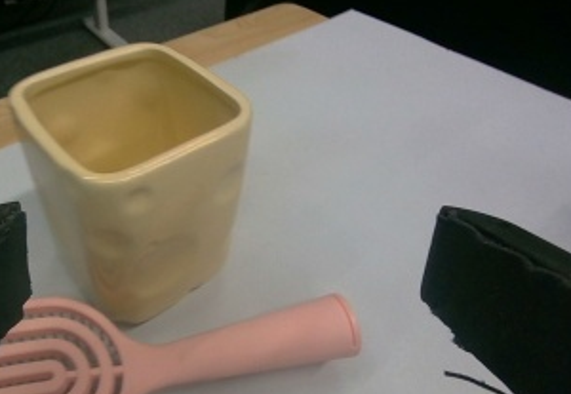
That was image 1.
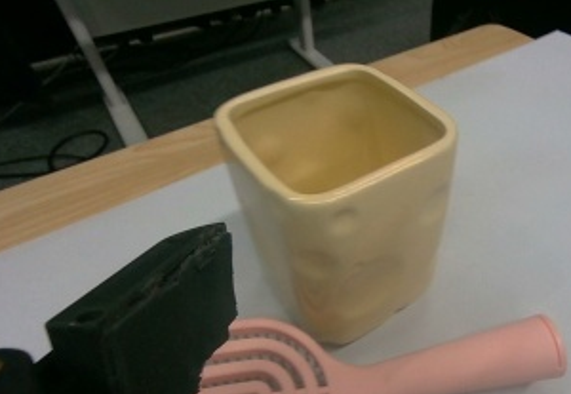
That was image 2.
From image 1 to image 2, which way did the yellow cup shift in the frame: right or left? Right
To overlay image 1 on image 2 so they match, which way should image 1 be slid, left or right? Right
